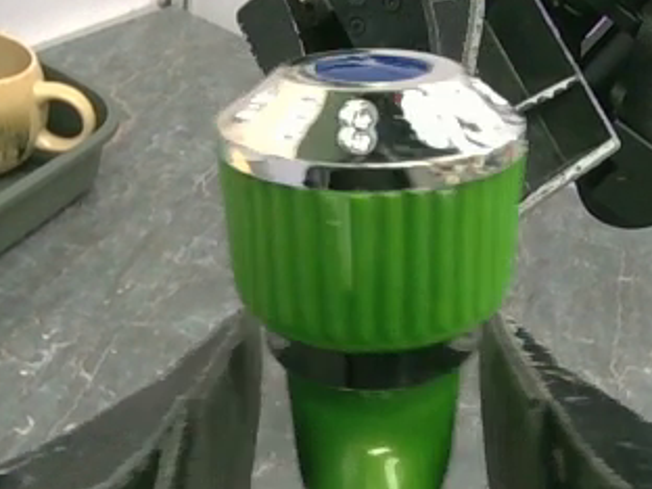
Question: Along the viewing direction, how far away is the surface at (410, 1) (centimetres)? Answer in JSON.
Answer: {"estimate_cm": 25.6}

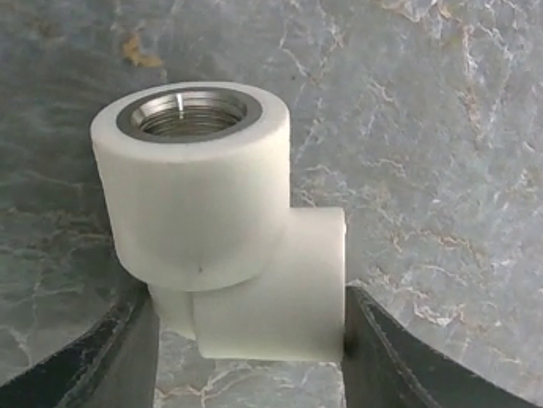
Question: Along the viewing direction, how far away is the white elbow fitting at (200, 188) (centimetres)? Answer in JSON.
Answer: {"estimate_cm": 10.9}

